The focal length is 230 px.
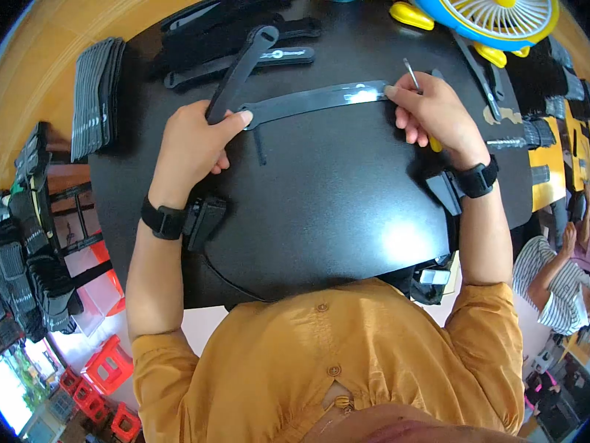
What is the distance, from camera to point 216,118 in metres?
0.216

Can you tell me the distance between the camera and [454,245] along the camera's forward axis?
10.74 inches

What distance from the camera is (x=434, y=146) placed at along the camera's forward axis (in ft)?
0.804

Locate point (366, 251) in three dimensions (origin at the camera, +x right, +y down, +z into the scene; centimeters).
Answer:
(9.4, 3.9, 28.6)

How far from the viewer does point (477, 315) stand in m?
0.203

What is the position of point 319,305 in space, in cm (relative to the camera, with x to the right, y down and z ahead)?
(2.9, 9.9, 25.3)

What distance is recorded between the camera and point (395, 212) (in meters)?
0.275

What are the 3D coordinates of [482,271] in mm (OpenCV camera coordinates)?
(264, 68, 232)

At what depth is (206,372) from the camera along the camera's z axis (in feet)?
0.644

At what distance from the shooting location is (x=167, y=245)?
0.231 meters

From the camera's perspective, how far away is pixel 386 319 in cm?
23.0

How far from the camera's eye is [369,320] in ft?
0.725
